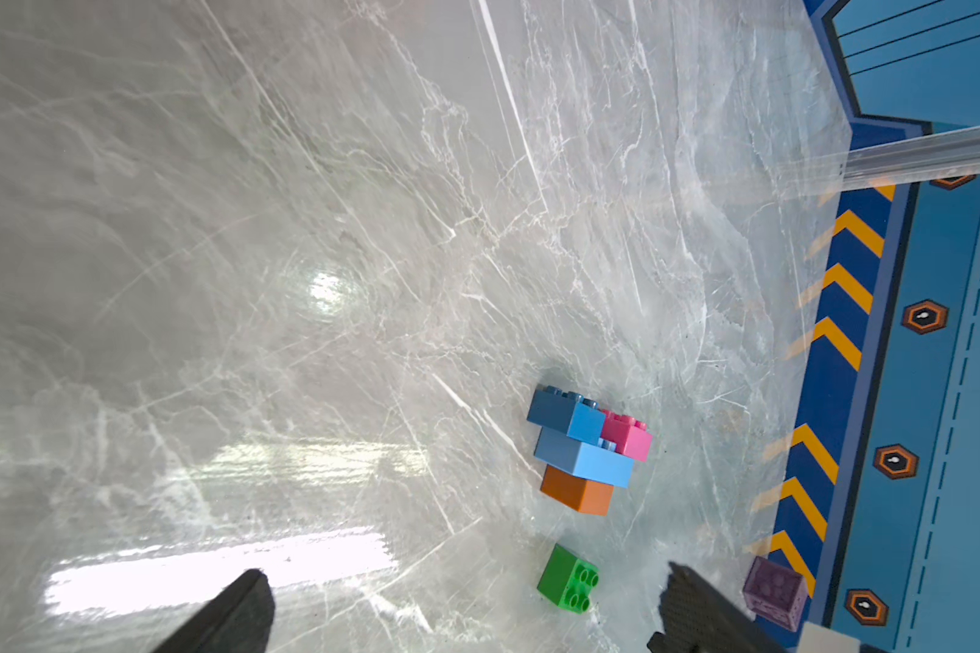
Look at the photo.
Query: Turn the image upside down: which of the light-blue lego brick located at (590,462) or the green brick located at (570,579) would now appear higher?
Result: The green brick.
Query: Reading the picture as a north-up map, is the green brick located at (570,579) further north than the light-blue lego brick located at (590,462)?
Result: No.
